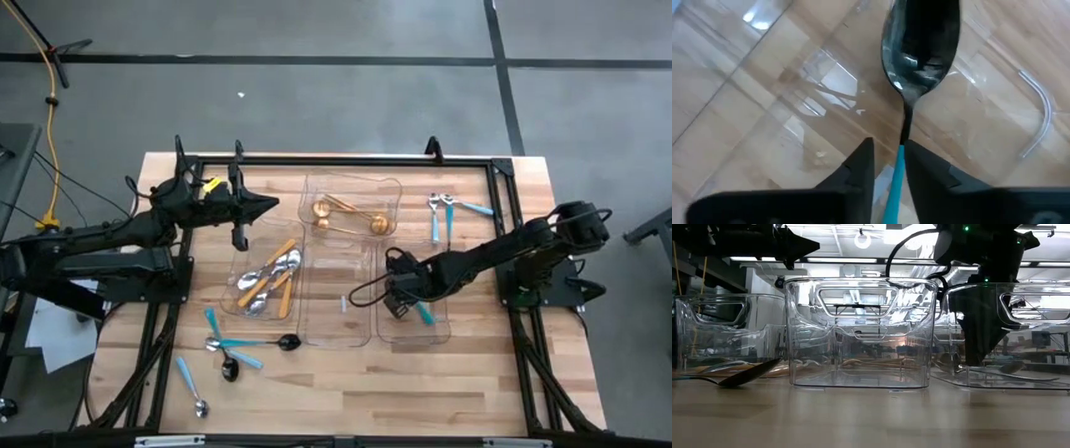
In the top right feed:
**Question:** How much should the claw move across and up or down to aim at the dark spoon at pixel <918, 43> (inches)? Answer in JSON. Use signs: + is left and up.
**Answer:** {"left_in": -0.5, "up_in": 2.1}

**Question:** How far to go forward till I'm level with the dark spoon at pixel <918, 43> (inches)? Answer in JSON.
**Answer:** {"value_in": 0.6}

